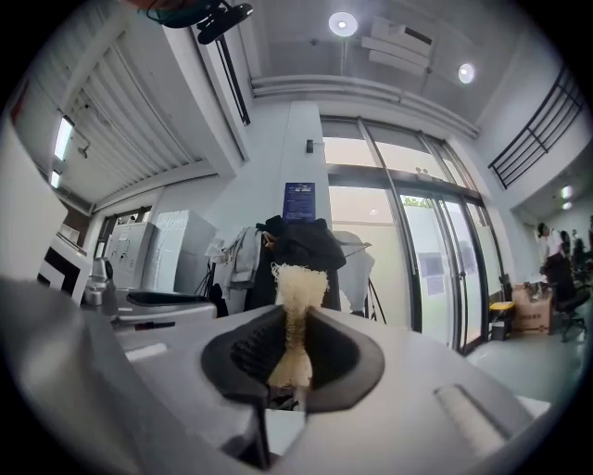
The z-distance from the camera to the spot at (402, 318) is 118.7 cm.
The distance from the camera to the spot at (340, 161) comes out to 199.6 cm.
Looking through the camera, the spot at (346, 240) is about 87.1 cm away.
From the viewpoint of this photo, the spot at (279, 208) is 129.4 cm away.
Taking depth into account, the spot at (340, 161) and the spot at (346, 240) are 169.6 cm apart.
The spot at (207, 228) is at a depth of 113.5 cm.
